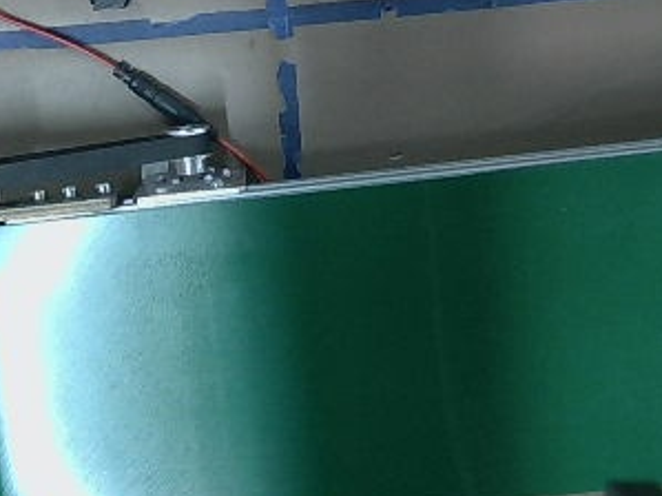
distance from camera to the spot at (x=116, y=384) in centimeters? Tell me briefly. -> Estimated at 45.1 cm.
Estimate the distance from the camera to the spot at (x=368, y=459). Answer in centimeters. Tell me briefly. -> About 46.9 cm.
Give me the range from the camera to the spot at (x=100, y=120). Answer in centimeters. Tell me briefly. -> 49.4 cm.
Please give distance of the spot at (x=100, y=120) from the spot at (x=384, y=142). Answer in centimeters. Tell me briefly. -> Estimated: 14.0 cm.
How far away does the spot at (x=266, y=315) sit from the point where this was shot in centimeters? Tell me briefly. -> Roughly 44.9 cm from the viewpoint.
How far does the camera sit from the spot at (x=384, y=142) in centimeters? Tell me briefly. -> Somewhere near 51.0 cm.
